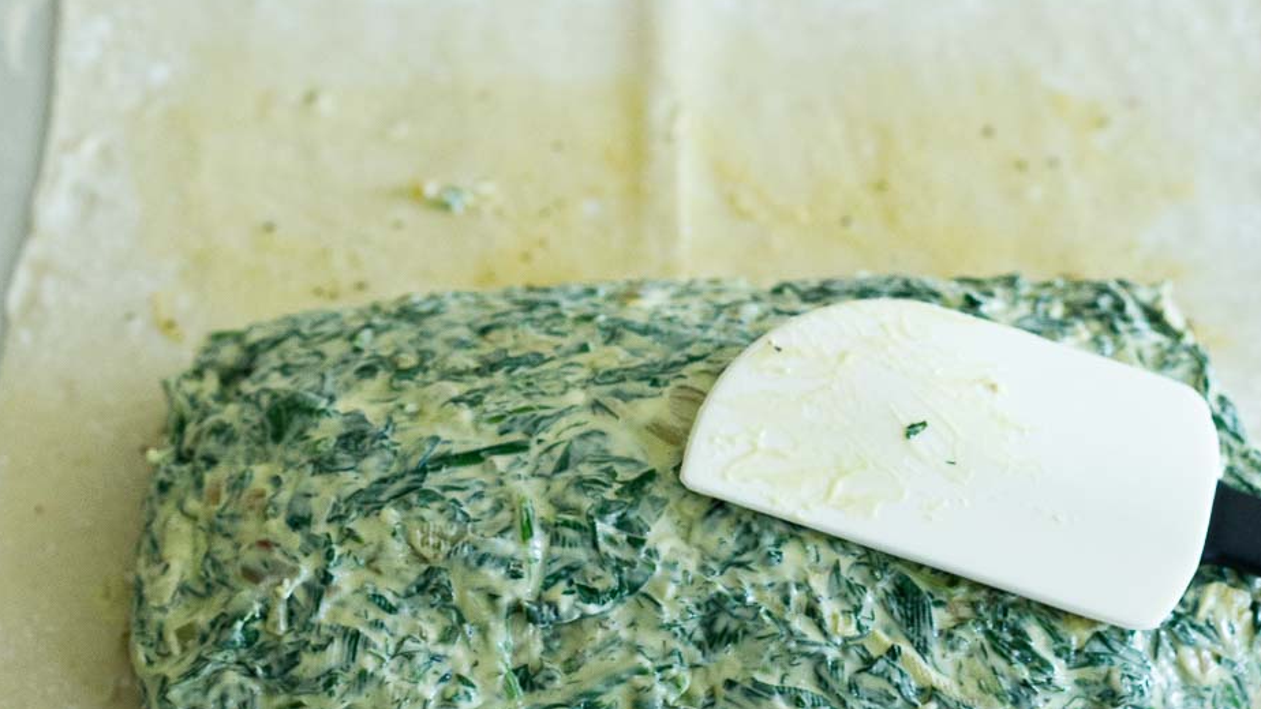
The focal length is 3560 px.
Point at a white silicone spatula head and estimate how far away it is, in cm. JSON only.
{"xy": [968, 453], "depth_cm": 61.2}
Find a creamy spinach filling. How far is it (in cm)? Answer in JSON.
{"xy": [613, 591], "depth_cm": 60.9}
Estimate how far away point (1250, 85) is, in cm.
72.7
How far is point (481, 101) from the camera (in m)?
0.722
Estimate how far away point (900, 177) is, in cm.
71.3
